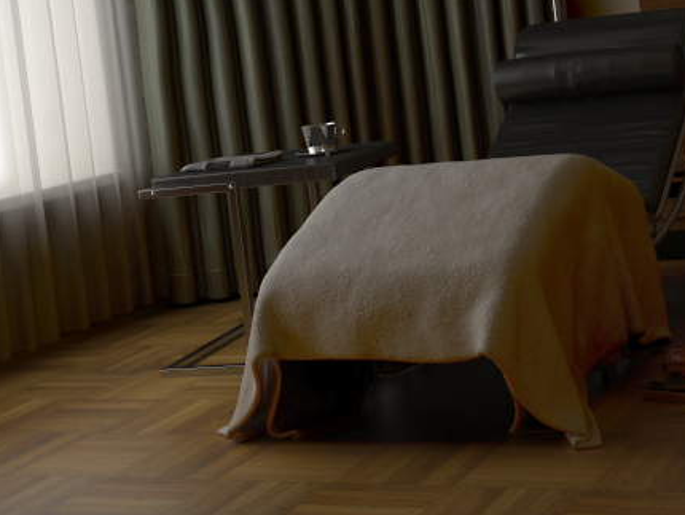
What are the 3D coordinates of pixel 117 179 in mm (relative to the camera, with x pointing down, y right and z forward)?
(-253, -710, 4586)

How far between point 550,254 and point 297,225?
2.02 m

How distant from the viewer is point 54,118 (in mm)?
4364

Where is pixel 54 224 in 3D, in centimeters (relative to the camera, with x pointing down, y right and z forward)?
(-11, -86, 442)

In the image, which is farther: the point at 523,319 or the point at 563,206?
the point at 563,206

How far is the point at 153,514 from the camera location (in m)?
2.78

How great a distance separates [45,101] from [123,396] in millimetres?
1089

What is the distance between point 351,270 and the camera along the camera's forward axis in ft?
9.73

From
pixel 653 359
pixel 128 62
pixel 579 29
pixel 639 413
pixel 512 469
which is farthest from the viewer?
pixel 128 62

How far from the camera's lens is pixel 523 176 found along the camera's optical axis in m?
3.07

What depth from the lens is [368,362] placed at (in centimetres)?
335

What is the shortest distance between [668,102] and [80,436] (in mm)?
1798

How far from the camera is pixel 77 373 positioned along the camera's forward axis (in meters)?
4.06

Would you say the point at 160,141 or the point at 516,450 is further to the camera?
the point at 160,141

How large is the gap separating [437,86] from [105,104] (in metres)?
1.17

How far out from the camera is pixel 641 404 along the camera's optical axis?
117 inches

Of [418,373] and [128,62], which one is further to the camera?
[128,62]

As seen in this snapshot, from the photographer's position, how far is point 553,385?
280 centimetres

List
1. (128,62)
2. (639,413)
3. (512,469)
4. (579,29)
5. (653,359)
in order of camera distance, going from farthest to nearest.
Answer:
(128,62), (579,29), (653,359), (639,413), (512,469)

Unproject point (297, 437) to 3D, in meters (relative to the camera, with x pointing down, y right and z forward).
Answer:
(0.37, -0.09, 3.10)

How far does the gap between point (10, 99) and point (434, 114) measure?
1510mm

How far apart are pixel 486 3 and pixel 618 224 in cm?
185

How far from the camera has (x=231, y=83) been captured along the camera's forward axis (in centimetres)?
470
